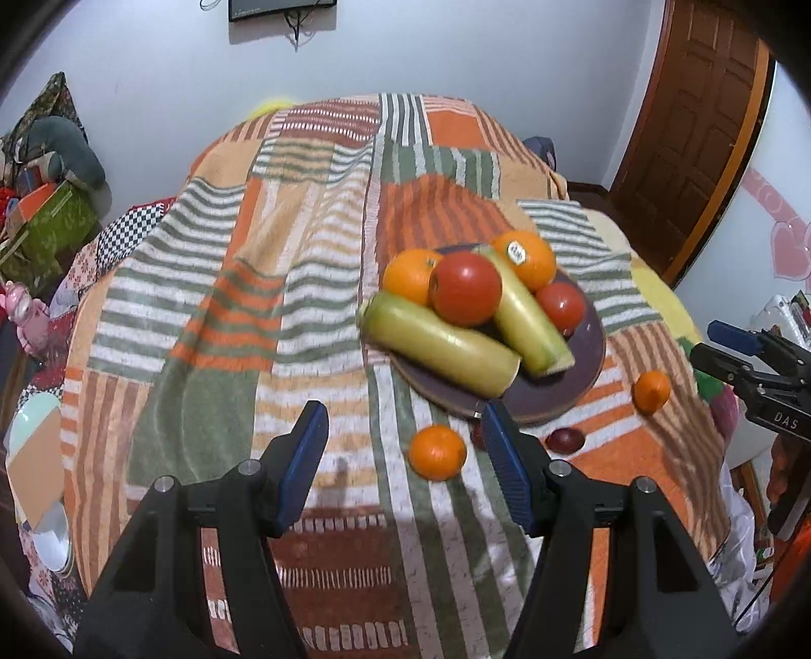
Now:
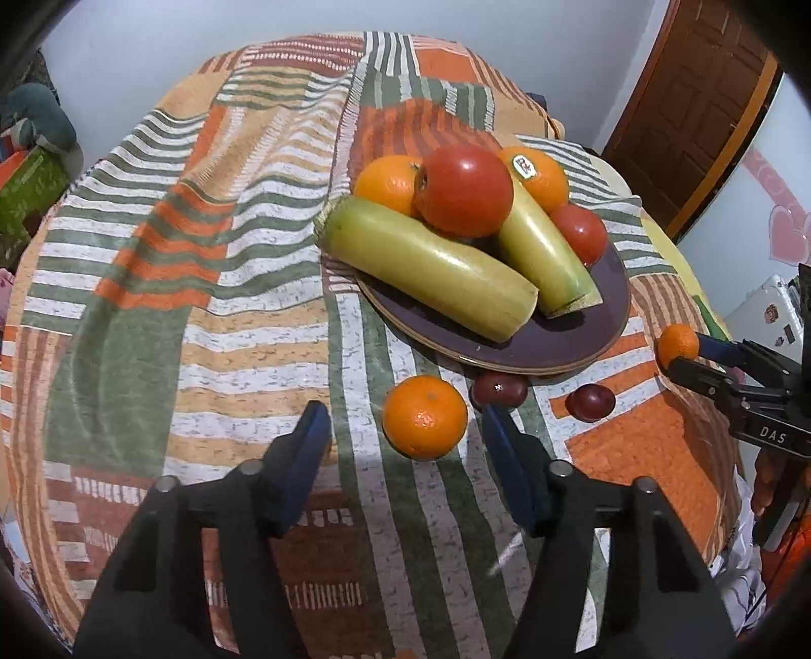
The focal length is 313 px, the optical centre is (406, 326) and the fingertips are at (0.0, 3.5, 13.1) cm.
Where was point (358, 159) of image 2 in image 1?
[383, 245]
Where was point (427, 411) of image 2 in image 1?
[438, 448]
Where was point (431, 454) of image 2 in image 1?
[441, 477]
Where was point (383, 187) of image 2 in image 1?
[405, 281]
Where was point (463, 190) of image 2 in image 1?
[463, 292]
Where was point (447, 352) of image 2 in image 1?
[454, 406]
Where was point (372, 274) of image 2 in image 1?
[400, 352]
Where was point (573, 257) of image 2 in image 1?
[552, 329]
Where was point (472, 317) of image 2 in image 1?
[471, 382]
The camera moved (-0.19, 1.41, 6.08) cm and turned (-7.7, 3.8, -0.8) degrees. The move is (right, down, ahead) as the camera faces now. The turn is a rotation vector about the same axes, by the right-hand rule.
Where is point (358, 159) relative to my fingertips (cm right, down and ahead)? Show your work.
Match in image 1: (383, 245)
Lens distortion: too large to triangulate
Depth ≈ 22.1 cm
Right of the camera ≈ -3.8 cm
Down from the camera ≈ -13.2 cm
From the fingertips = (right, down, depth) - fingertips = (-3.8, -13.2, 22.1) - (0.0, 3.5, 13.1) = (-3.8, -16.7, 9.0) cm
Between the fingers? no
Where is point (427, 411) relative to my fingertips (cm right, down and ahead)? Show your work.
Match in image 1: (438, 448)
Lens distortion: too large to triangulate
Depth ≈ 11.3 cm
Right of the camera = (x - centre x) * depth / focal length = (427 - 406) * 11.3 / 313 = 0.8 cm
Down from the camera = (y - centre y) * depth / focal length = (411 - 326) * 11.3 / 313 = 3.1 cm
From the fingertips = (right, down, depth) - fingertips = (0.8, 3.1, 11.3) - (0.0, 3.5, 13.1) = (0.8, -0.4, -1.8) cm
Between the fingers? yes
